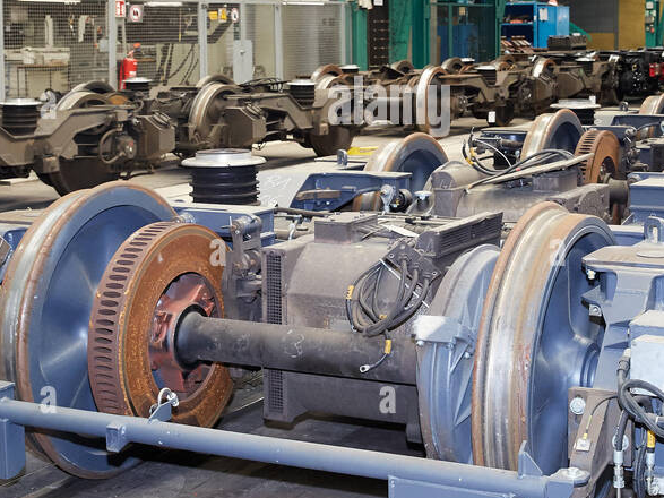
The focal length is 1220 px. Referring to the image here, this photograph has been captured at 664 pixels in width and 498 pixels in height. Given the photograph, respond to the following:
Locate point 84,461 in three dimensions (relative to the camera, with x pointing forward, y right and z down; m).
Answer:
(4.35, -0.86, 0.73)

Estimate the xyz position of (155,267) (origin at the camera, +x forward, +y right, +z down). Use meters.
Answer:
(4.20, -0.60, 0.06)

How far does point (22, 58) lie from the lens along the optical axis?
13.0 m

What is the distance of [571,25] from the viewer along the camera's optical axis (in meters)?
35.6

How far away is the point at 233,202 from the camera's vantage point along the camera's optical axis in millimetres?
5616

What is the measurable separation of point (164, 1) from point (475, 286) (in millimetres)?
12089

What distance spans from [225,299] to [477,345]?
1.51m

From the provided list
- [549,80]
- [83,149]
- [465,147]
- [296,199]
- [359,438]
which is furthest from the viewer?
[549,80]

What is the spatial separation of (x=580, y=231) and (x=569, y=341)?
333 millimetres

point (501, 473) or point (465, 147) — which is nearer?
point (501, 473)

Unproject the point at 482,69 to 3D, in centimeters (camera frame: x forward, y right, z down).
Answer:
(1845, 230, -274)

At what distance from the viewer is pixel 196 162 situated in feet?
18.2

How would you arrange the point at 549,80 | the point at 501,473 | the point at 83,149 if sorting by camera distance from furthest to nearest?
the point at 549,80 → the point at 83,149 → the point at 501,473

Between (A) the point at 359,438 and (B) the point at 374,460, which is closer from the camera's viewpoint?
(B) the point at 374,460

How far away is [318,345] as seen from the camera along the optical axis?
3.99 metres

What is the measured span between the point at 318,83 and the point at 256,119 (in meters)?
1.81

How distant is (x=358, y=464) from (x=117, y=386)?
1117 mm

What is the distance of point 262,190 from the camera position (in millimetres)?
7561

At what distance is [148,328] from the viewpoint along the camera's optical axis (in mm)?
4150

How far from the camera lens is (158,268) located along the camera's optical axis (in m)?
4.21

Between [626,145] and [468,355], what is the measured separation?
6.09 metres

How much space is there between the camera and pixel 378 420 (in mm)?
4259
